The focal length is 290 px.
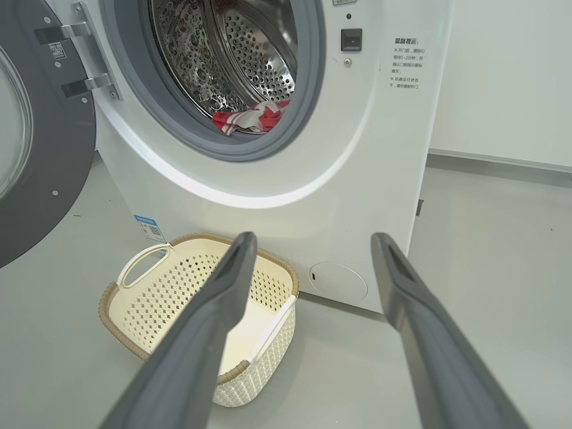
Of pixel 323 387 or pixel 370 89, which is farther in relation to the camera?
pixel 323 387

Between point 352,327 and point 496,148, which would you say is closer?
point 352,327

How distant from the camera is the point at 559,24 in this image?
2.147 feet

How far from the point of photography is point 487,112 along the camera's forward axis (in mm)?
814

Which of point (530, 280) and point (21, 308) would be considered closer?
point (530, 280)

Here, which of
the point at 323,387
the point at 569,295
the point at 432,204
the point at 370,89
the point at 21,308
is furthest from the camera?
the point at 432,204

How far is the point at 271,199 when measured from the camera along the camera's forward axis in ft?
1.603

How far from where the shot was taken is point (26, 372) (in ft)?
1.782

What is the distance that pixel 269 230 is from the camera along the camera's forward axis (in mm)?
518

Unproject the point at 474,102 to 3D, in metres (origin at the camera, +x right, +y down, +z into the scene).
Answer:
(0.540, -0.322, 0.819)

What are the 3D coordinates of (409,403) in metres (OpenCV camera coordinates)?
(0.196, 0.301, 0.425)

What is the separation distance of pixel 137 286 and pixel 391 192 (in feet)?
1.512

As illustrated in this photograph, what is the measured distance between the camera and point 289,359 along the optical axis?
0.515 m

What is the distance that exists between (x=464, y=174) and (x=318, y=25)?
0.865 metres

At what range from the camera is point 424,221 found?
784 millimetres

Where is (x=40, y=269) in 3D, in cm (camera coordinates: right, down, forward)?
(-66.7, 15.0, 79.5)

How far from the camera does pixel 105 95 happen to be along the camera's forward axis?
0.514 metres

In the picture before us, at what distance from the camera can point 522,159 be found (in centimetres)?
83.5

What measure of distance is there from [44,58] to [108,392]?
0.534m

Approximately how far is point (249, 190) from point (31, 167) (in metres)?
0.305

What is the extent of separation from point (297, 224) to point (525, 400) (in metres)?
0.461

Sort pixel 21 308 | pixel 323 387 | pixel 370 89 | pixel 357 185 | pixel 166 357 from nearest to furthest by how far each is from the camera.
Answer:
pixel 166 357 < pixel 370 89 < pixel 357 185 < pixel 323 387 < pixel 21 308

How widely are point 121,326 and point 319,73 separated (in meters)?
0.479
